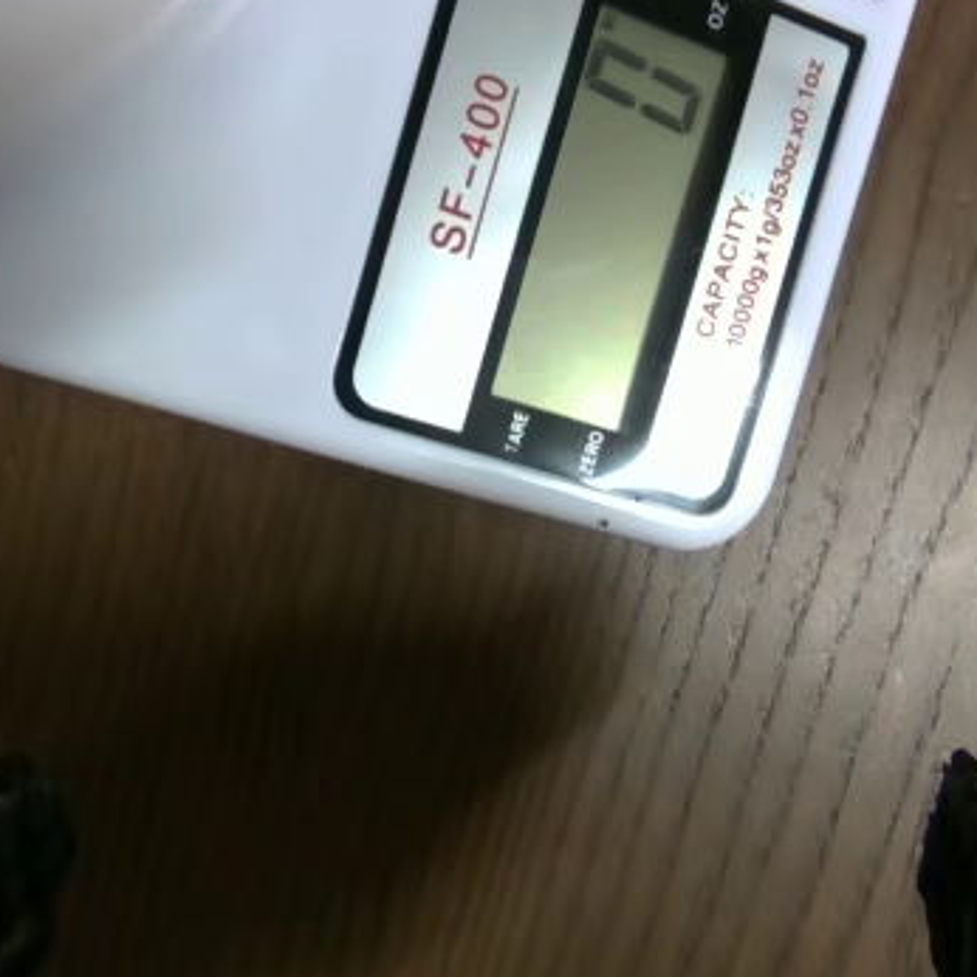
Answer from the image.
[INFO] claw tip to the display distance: 8.4 centimeters.
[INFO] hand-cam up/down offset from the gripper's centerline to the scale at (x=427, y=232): 5.2 centimeters up.
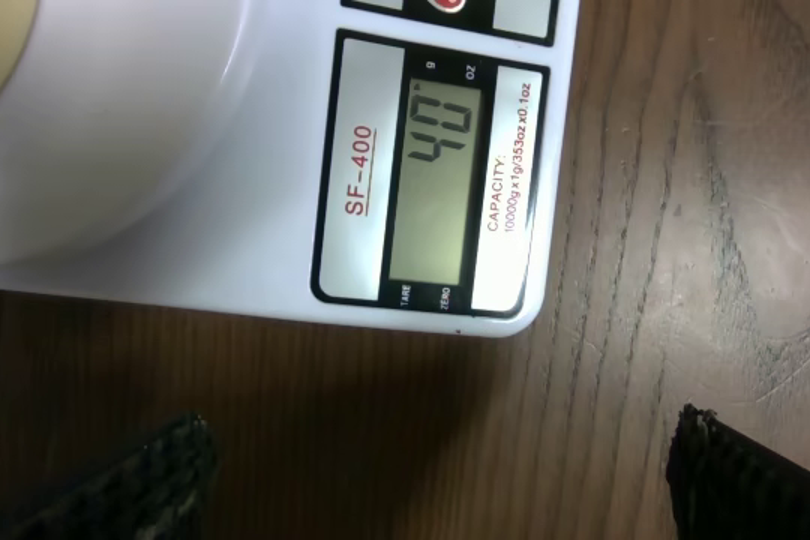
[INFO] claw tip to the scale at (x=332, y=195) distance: 6.6 centimeters.
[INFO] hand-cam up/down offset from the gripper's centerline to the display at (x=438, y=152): 4.4 centimeters up.
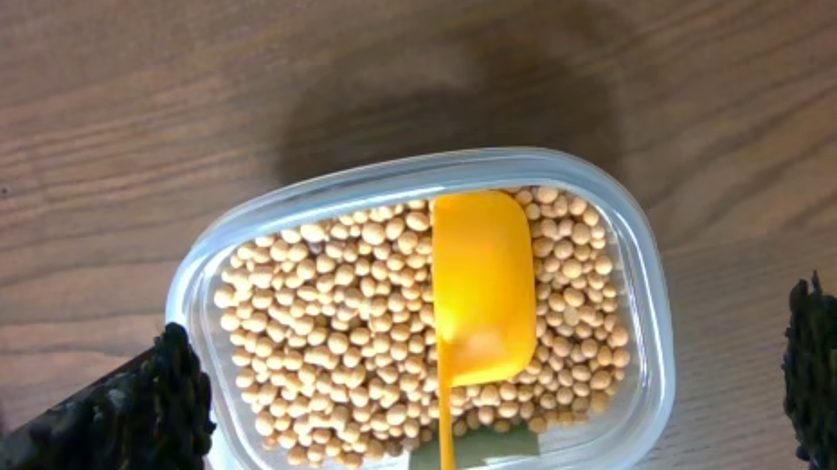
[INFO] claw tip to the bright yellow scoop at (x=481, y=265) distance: 9.5 centimeters.
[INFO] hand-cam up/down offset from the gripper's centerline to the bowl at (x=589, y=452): 10.5 centimeters down.
